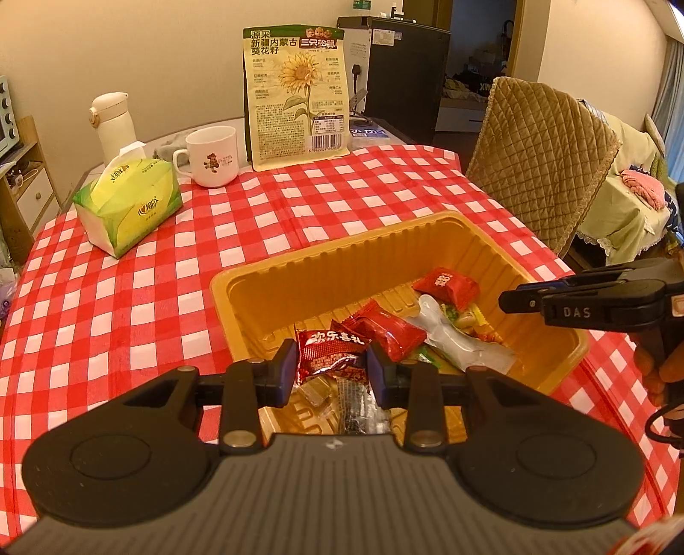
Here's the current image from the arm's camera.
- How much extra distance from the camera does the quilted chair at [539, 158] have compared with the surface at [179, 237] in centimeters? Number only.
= 33.1
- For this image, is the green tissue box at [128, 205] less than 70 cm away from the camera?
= yes
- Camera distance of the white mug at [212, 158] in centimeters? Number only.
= 44.3
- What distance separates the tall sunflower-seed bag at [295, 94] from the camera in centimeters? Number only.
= 50.0
